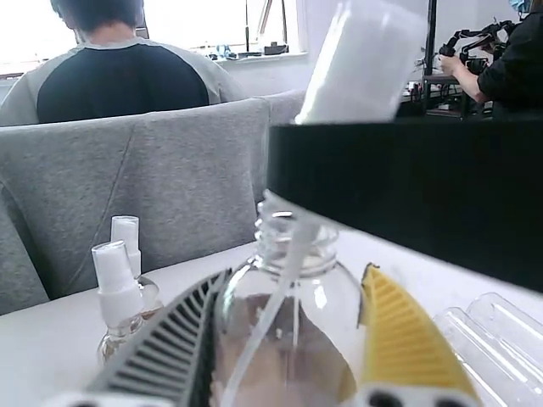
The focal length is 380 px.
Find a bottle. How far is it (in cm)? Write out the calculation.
Position in the image: (120, 296)
Opposite edges: (100, 302), (143, 300)
Apparent size = sqrt((143 - 100)^2 + (302 - 300)^2) = 43 px
Actual size ≈ 2.5 cm
Distance from the camera = focal length * actual size / apparent size = 380 * 2.5 / 43 = 22.1 cm
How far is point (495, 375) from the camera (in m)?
0.297
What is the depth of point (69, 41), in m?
2.033
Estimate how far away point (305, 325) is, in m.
0.099
